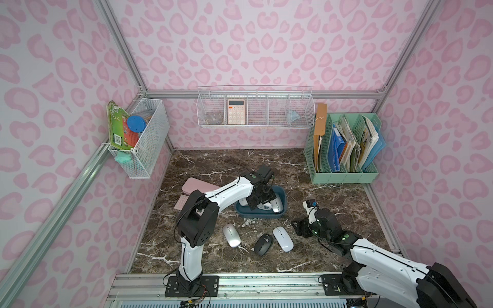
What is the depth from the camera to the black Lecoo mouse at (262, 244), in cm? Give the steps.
True span ~ 9.4 cm
Edges: (257, 254), (268, 234)
Span in pixels = sqrt((268 - 257)**2 + (254 - 234)**2) = 23 px
Focal length ~ 190 px
Depth = focal length * true span / span in pixels = 190 * 9.4 / 23 = 77.7 cm
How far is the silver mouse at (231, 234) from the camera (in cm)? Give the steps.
True span ~ 11.6 cm
Edges: (225, 223), (237, 246)
Span in pixels = sqrt((237 - 225)**2 + (246 - 223)**2) = 26 px
Depth = focal length * true span / span in pixels = 190 * 11.6 / 26 = 84.8 cm
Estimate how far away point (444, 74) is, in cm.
69.2
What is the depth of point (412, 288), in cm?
44.9
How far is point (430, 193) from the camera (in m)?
0.757
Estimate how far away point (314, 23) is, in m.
0.770
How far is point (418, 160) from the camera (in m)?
0.810
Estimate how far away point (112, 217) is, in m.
0.774
